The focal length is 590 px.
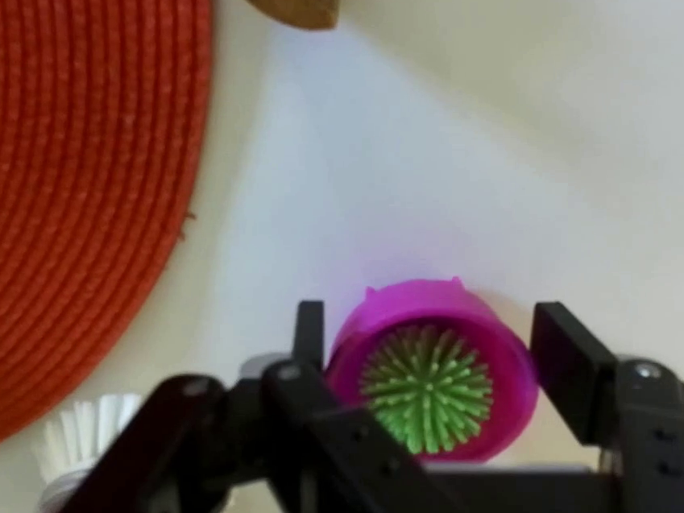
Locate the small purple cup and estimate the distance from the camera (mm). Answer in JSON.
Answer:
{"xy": [424, 299], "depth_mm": 172}

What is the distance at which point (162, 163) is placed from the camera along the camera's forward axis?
7.11 inches

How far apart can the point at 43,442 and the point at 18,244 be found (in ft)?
0.28

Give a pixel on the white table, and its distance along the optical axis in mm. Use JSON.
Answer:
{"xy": [469, 155], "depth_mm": 182}

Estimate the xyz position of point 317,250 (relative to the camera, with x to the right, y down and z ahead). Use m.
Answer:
(-0.008, -0.002, 0.195)

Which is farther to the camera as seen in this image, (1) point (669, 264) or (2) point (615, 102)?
(1) point (669, 264)

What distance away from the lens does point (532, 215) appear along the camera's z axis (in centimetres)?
19.0

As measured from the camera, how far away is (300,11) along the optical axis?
145mm

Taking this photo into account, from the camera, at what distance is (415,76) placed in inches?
6.82

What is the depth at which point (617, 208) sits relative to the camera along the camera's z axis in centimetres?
18.8

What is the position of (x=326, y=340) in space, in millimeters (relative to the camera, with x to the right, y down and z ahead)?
(-6, 30, 207)

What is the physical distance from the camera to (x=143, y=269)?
19.4 cm

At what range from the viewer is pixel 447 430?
0.584ft

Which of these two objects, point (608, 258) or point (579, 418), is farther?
point (608, 258)

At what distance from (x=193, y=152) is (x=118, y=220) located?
35 millimetres

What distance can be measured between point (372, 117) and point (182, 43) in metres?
0.06

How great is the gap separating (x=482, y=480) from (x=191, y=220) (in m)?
0.13

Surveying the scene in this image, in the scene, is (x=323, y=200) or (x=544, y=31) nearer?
(x=544, y=31)

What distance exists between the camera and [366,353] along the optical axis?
178mm
